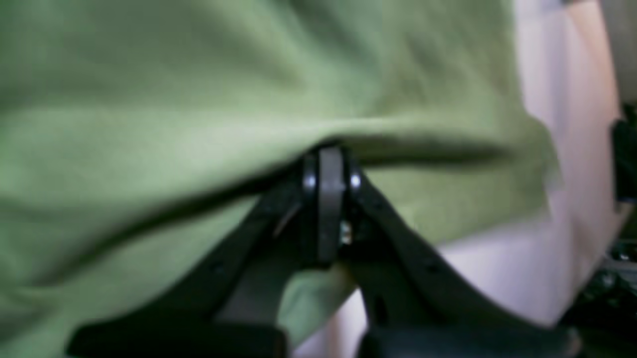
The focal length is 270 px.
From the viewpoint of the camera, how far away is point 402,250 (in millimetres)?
69

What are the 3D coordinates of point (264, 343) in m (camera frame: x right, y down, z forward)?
(-0.009, 0.024, 0.040)

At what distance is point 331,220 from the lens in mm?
99

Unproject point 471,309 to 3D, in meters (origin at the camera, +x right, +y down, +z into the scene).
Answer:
(0.029, 0.025, 0.053)

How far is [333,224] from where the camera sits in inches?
3.92

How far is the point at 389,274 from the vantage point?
7.4 centimetres

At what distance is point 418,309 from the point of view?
0.06m

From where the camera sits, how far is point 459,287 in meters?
0.06

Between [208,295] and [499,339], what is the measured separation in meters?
0.05

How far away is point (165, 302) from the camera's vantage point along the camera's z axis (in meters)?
0.05

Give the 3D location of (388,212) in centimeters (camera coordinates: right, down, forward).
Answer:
(2.0, 1.0, 8.5)

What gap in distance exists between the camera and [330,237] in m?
0.10

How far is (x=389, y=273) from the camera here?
7.5cm
